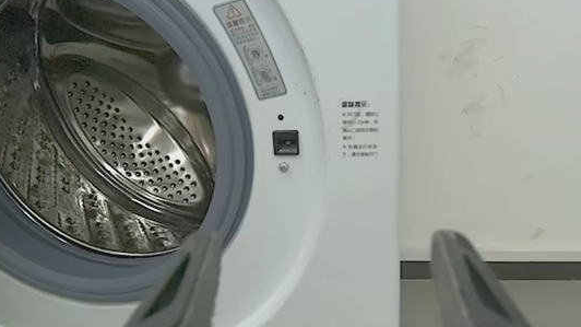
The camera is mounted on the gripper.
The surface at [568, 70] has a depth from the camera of 38 inches.
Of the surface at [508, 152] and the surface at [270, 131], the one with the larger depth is the surface at [508, 152].
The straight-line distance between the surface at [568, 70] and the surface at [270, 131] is 29 inches.
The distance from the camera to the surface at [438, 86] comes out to 40 inches.
